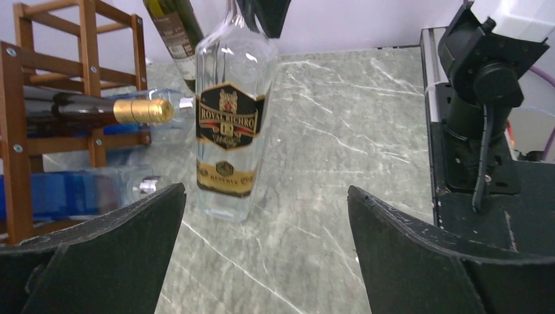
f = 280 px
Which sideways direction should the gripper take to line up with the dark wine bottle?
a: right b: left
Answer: b: left
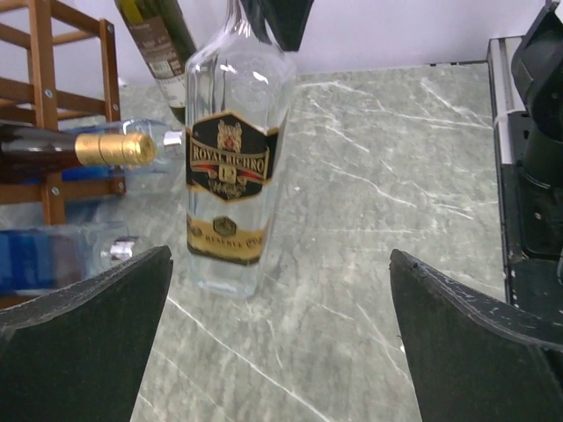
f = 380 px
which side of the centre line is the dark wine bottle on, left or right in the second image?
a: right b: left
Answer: b: left
